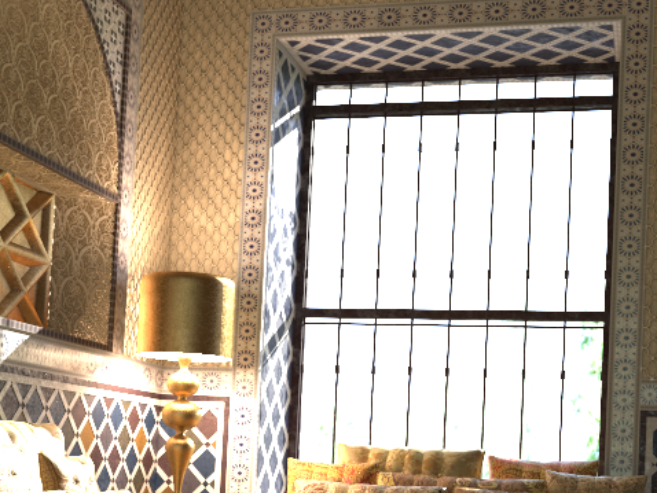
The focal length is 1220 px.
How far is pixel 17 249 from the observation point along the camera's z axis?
8419 mm

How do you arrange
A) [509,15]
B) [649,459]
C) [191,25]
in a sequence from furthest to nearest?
[191,25] → [509,15] → [649,459]

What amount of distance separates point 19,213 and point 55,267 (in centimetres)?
56

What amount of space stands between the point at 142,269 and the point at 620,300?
3.78m

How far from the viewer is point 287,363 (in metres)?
10.8

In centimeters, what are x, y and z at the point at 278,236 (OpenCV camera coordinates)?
(-43, -8, 1056)

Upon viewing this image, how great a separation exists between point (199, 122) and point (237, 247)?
114cm

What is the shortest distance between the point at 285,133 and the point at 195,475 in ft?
10.0

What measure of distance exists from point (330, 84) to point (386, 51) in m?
0.86

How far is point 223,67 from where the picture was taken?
1062 cm

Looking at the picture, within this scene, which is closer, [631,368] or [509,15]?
[631,368]

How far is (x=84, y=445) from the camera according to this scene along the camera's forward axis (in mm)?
8789

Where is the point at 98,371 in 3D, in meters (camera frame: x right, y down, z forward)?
(-1.72, 0.93, 9.02)

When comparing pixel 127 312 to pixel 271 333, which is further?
pixel 271 333

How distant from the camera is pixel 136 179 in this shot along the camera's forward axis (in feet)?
32.1

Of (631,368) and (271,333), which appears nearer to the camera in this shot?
(631,368)

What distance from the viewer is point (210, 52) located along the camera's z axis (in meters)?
10.7

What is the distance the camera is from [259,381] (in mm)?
10024

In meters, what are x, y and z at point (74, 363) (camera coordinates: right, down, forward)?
(-1.82, 0.83, 8.66)

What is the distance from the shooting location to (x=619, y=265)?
9450 millimetres

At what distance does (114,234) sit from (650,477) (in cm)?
446

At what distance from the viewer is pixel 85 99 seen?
351 inches

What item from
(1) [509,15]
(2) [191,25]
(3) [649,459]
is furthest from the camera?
(2) [191,25]
